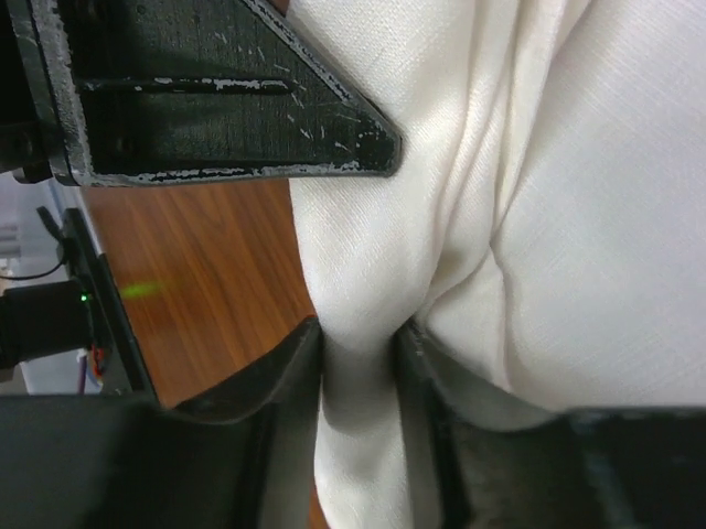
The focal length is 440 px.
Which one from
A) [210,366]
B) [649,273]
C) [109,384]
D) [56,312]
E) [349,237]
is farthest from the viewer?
[109,384]

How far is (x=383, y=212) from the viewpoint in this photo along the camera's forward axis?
0.391ft

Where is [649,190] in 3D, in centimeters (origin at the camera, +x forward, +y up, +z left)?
(9.7, 1.8, -6.5)

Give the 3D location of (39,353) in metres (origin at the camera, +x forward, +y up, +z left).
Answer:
(0.348, -0.066, 0.262)

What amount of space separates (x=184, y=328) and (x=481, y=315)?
22.3cm

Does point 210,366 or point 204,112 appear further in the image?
point 210,366

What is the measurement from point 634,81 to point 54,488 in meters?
0.121

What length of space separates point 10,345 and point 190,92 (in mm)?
337

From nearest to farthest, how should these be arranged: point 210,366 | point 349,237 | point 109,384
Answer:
1. point 349,237
2. point 210,366
3. point 109,384

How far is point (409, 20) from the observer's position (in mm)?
104

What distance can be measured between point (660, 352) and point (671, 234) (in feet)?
0.090

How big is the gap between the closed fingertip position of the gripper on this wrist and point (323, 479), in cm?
5.9

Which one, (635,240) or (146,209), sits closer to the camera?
(635,240)

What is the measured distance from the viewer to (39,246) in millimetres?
551

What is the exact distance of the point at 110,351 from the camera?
1.224ft

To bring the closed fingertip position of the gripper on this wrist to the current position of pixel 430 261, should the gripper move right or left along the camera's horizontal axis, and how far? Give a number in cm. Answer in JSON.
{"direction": "right", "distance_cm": 2.0}

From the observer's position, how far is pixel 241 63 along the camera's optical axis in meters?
0.108

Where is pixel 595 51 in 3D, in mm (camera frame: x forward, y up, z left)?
(101, 52, -55)

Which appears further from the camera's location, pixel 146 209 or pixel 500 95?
pixel 146 209

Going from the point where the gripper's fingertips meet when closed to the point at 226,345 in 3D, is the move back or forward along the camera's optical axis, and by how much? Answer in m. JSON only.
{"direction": "forward", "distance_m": 0.098}

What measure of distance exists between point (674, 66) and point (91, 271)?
42.8cm

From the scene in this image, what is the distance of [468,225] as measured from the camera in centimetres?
11.8

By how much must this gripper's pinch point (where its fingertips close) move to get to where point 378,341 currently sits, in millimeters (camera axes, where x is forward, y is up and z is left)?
(-22, -3, -6)

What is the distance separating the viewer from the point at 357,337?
0.126 m

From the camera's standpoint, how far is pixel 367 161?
0.115m

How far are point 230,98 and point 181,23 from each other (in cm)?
1.9

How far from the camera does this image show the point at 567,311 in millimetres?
113
